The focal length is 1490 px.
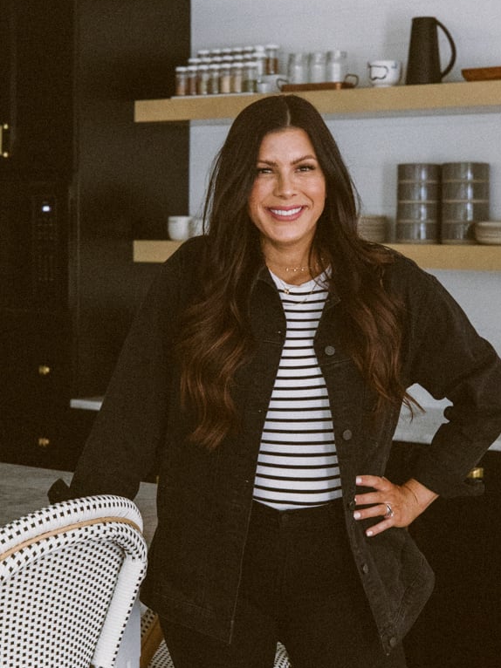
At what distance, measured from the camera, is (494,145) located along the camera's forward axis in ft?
14.9

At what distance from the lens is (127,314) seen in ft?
16.5

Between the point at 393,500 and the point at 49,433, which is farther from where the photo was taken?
the point at 49,433

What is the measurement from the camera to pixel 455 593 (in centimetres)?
406

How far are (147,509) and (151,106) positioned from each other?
256 centimetres

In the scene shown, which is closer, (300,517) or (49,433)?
(300,517)

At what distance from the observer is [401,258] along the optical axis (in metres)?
2.34

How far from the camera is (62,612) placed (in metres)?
2.00

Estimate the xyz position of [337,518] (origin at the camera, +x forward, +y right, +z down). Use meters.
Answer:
(2.21, 0.13, 0.27)

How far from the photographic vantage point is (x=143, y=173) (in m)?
5.07

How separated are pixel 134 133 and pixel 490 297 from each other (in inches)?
52.2

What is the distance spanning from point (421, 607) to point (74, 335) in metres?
2.77

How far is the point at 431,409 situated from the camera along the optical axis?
4655mm

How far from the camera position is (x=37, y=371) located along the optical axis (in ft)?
16.2

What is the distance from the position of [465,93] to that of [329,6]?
84 cm

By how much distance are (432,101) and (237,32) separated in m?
1.05

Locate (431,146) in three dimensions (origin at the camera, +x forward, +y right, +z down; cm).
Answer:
(469, 56, -58)

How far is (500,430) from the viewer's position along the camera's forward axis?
2.35 m

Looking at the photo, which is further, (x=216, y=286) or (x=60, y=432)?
(x=60, y=432)

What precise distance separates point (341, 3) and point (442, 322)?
9.12 feet

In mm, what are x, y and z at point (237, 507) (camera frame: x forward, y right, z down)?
(2176, -19, 254)
